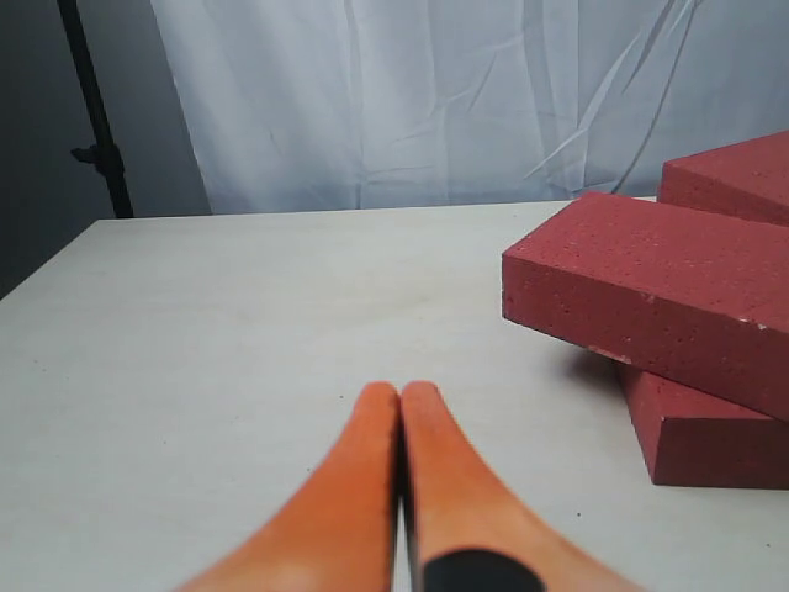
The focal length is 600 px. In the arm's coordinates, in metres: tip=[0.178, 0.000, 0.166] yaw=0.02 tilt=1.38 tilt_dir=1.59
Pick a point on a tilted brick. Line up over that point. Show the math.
Tilted brick: at (666, 289)
Spot straight below the gripper: below the image
Error right in the image ≈ 0.135 m
Error up in the image ≈ 0.173 m
Image right, in the arm's axes = (cos(yaw), sin(yaw)) = (cos(0.02), sin(0.02)) = (1.000, 0.020)
Image up, in the arm's axes = (-sin(yaw), cos(yaw)) = (-0.020, 1.000)
Move = error right * image right + error up * image up = 0.135 * (1.000, 0.020) + 0.173 * (-0.020, 1.000) = (0.132, 0.176) m
Goal = tip + move = (0.178, 0.000) + (0.132, 0.176) = (0.310, 0.176) m
Length of the move = sqrt(0.132^2 + 0.176^2) = 0.220 m
Lined up to begin with (within 0.02 m)? 0.220 >= 0.02, so no
